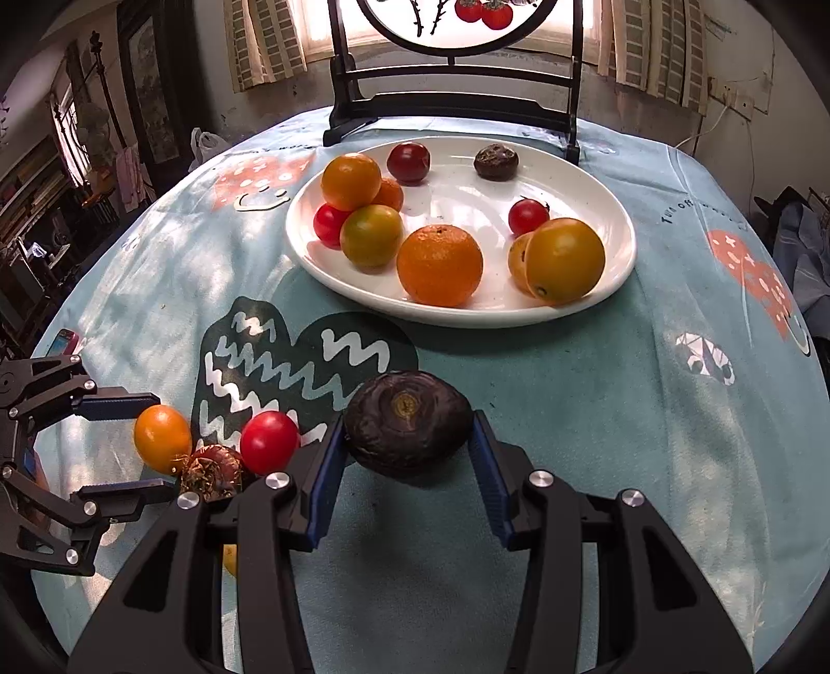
A list of the two items meant to run from left to right was accidentally written right to left. Which item heads that mistaken list, the dark wrinkled fruit at (407,422) or the red tomato at (269,440)?
a. the red tomato
b. the dark wrinkled fruit
b.

For the part of the blue patterned cloth at (681,389) to be deleted by the crop, which half of the frame should be trimmed off, left or right?
a. right
b. left
a.

If a scanner read the photo column by column starting from the left, which would it reach first: the dark wrinkled fruit at (407,422) or the red tomato at (269,440)?
a. the dark wrinkled fruit
b. the red tomato
b.

